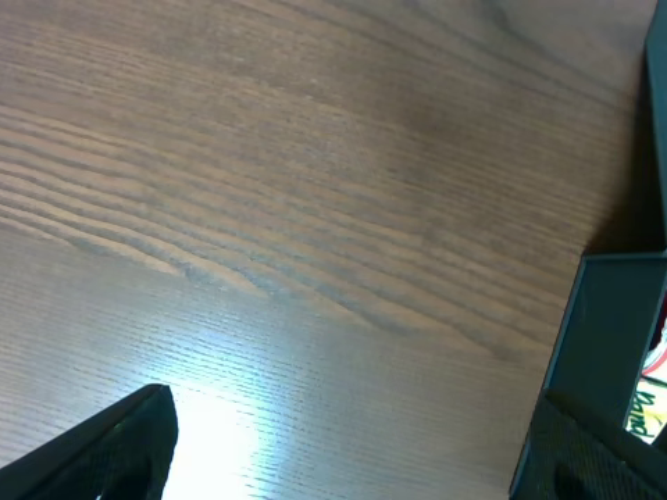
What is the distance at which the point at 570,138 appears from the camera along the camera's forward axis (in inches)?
12.47

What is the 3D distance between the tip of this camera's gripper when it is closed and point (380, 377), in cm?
22.5

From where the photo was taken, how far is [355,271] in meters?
0.313

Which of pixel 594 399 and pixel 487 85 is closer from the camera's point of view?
pixel 594 399

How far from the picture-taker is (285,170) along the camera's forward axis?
31.4cm

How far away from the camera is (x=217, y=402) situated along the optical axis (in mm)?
310

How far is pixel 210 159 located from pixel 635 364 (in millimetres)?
288

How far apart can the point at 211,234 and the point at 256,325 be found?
0.070 m

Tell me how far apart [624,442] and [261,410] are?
27.3 cm

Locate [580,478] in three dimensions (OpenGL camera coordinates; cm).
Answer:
(4.2, -3.9, -7.5)

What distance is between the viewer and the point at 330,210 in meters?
0.314

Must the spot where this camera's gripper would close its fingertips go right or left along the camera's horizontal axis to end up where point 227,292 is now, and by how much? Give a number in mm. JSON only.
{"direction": "left", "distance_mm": 75}

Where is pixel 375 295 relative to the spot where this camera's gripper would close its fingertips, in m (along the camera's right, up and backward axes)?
(0.027, 0.003, -0.218)

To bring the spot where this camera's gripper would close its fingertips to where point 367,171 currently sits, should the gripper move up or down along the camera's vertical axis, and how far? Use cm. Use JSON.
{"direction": "up", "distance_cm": 8.9}

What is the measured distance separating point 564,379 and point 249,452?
8.60 inches

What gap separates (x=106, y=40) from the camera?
315mm

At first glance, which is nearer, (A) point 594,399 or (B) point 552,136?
(A) point 594,399

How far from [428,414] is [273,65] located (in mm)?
266

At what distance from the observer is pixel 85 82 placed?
314mm

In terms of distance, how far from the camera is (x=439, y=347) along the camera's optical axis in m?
0.312

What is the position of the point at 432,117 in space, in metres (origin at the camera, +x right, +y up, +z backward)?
(0.070, 0.094, -0.316)

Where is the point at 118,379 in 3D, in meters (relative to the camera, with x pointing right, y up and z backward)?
(-0.145, -0.088, -0.310)

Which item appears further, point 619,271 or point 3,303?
point 3,303

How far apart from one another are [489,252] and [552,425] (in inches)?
9.52

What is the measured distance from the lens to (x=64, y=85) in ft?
1.030
